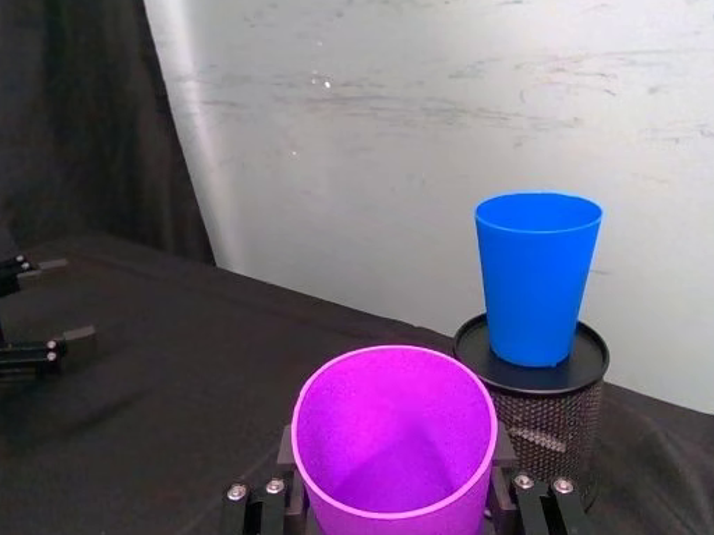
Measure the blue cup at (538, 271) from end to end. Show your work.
Actual span ~ 10.2 cm
Opposite edges: (538, 192), (538, 367)
Span in pixels = 367 - 192 = 175 px
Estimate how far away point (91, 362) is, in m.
0.506
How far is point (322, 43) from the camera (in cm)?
81.9
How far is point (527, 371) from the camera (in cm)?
29.2
